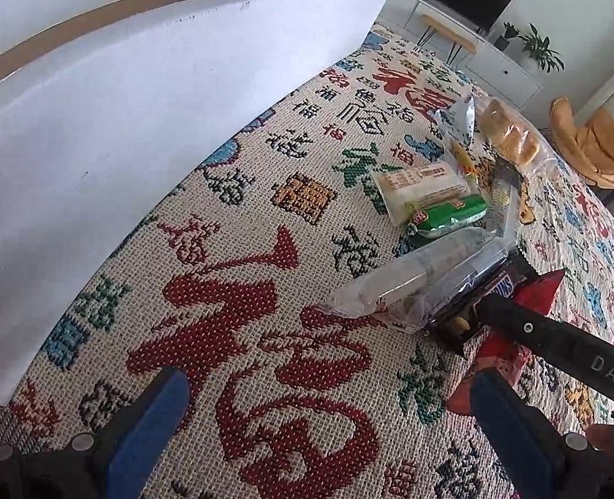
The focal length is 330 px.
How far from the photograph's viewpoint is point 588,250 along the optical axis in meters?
0.339

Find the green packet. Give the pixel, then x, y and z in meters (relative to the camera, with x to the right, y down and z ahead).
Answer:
(447, 216), at (0.093, -0.023, 0.207)

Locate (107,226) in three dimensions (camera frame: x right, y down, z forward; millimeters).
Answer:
(-86, -11, 125)

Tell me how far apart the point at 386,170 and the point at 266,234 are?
0.391 feet

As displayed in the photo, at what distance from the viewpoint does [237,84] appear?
0.528ft

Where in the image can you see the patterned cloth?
[269,238]

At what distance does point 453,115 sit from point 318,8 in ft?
0.680

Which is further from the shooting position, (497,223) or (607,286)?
(607,286)

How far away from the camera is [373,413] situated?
141 millimetres

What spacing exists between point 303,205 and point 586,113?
2923 millimetres

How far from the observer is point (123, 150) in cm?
10.8

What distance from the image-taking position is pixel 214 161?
0.192 metres

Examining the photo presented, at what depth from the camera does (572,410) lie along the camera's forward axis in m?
0.178

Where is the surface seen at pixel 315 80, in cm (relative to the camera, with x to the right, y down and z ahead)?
(0.6, -16.1, 28.8)

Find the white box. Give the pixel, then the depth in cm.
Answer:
[107,119], 8.8 cm

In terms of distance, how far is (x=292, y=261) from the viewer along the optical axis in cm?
17.2

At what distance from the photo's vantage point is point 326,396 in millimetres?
139

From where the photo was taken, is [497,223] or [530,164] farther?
[530,164]

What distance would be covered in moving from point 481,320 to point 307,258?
0.342 ft

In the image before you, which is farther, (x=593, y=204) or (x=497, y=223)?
(x=593, y=204)
